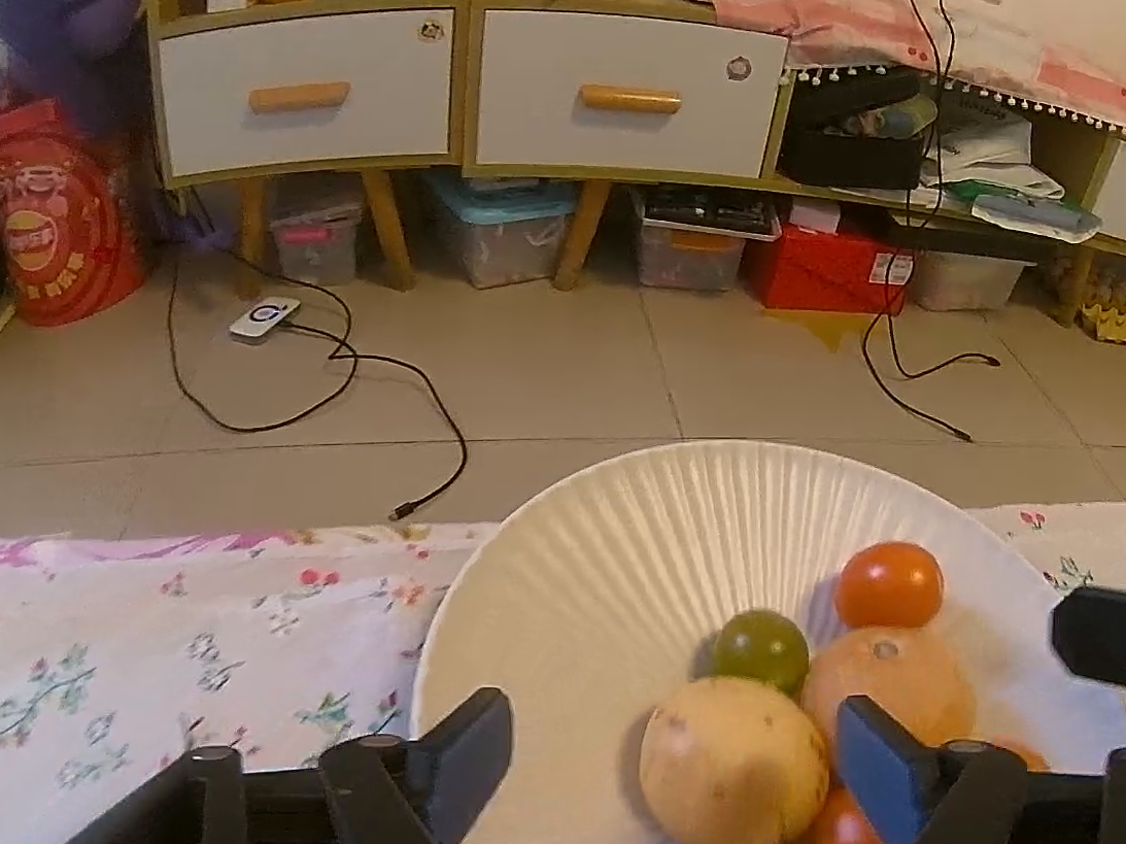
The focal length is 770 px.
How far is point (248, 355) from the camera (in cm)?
83.2
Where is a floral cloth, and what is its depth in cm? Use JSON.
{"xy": [59, 670], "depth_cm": 19.7}
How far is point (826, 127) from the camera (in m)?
0.870
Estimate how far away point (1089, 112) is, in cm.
87.8
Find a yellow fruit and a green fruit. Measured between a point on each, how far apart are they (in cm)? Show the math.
Yellow fruit: at (906, 670), depth ≈ 20.5 cm
Green fruit: at (762, 646), depth ≈ 22.1 cm
Gap in the image plane ≈ 3.9 cm
Depth gap = 22.1 - 20.5 = 1.6 cm
Distance = √(gap in the image plane² + depth gap²) = √(3.9² + 1.6²) = 4.2 cm
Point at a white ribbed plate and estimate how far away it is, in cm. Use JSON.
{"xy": [591, 605], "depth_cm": 22.9}
